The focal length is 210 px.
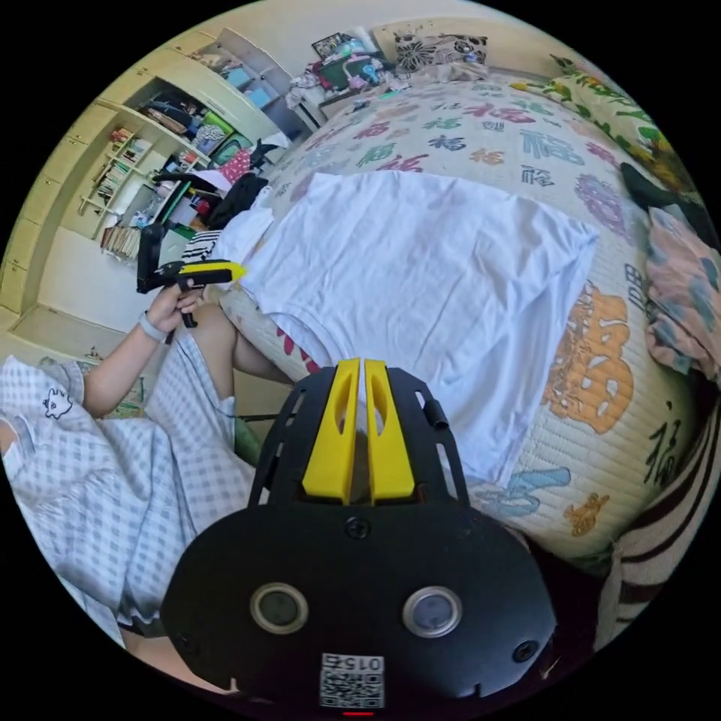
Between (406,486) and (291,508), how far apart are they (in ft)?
0.115

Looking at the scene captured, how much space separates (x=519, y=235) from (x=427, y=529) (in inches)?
11.28

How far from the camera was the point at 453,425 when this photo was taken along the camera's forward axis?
0.197m

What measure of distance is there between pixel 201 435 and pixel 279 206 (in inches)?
24.33

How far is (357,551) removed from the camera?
3.9 cm

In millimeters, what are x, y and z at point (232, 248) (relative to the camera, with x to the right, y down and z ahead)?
(-331, -312, 451)

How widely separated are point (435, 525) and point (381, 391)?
0.062m

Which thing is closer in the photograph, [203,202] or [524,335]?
[524,335]

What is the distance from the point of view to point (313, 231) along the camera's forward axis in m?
0.372

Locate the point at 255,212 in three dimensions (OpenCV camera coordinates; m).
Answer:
(-0.291, -0.440, 0.467)

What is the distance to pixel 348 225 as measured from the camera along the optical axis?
323 millimetres

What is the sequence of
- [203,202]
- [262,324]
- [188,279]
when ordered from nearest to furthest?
1. [188,279]
2. [262,324]
3. [203,202]

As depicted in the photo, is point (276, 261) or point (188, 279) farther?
point (276, 261)

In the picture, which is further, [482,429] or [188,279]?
[188,279]

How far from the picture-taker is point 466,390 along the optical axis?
197 mm

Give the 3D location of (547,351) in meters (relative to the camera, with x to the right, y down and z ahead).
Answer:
(0.181, -0.014, 0.153)

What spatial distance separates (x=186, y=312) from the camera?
0.307m

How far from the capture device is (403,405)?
87 mm

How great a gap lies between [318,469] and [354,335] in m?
0.219

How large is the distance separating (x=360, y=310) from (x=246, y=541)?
0.265 m

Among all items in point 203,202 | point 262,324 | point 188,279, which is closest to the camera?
point 188,279

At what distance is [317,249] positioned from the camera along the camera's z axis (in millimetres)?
350

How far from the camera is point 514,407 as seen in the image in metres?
0.171
